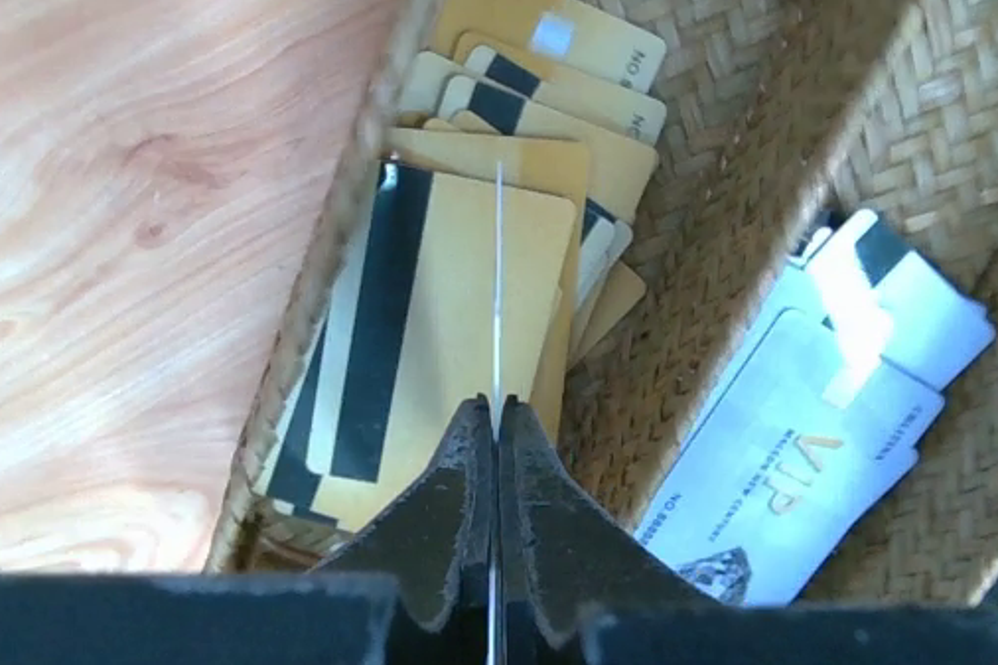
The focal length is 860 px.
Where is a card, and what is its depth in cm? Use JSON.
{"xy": [551, 83], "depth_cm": 20.5}
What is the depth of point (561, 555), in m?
0.081
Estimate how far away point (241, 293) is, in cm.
22.6
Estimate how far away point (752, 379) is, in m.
0.220
